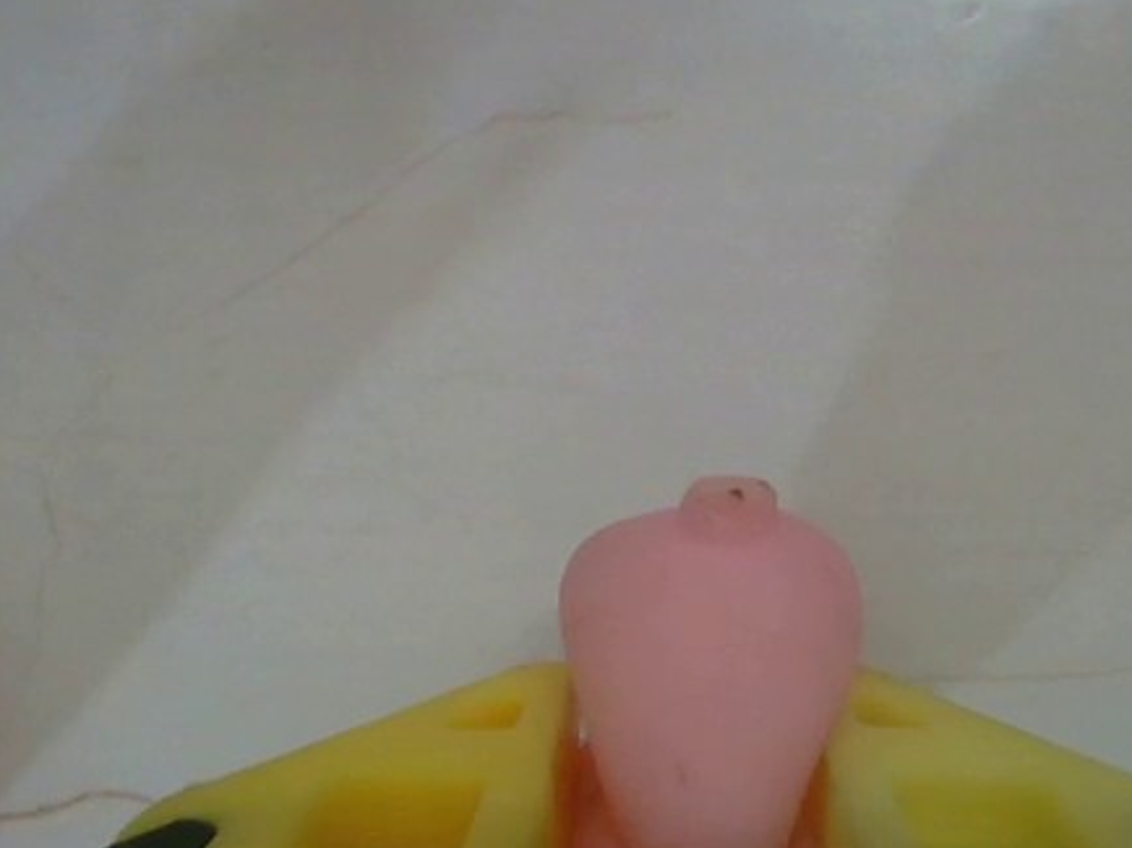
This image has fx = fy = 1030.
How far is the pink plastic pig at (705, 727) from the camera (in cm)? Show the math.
Real span ≈ 1.8 cm
Opposite edges: (584, 725), (829, 731)
Span in pixels = sqrt((829 - 584)^2 + (731 - 725)^2) = 245 px
Distance = focal length * real span / span in pixels = 1030 * 1.8 / 245 = 7.6 cm
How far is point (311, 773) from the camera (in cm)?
7.0
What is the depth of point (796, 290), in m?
0.113
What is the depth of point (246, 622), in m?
0.106
